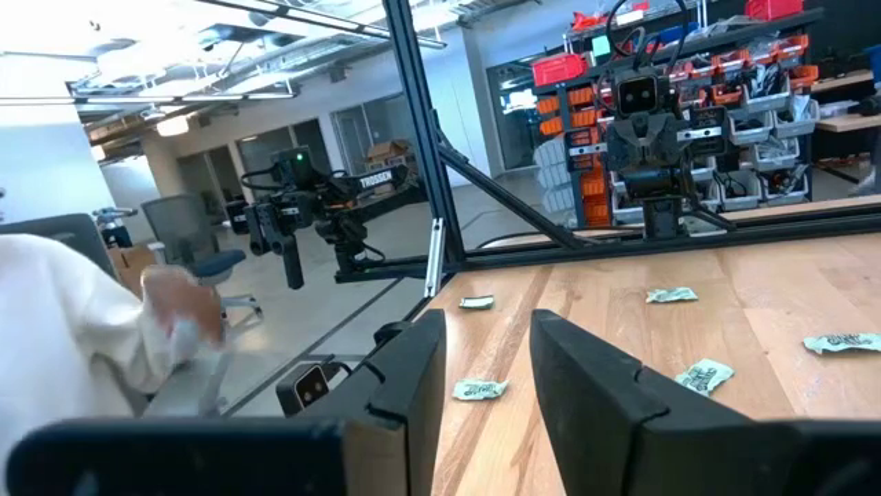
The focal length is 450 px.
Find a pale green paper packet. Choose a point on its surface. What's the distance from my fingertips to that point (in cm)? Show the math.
Where the fingertips would meet: pixel (484, 326), depth: about 10.9 cm
Pale green paper packet: pixel (472, 387), depth: about 45.1 cm
Forward = object depth - fingertip depth = 45.1 - 10.9 = 34.2 cm
Right of the fingertips: about 2.1 cm
Down from the fingertips: about 12.0 cm
Total distance = sqrt(forward^2 + right^2 + down^2) = sqrt(34.2^2 + 2.1^2 + 12.0^2) = 36.3 cm
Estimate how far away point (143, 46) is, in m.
4.107
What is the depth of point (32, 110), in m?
4.009
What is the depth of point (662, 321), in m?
0.488
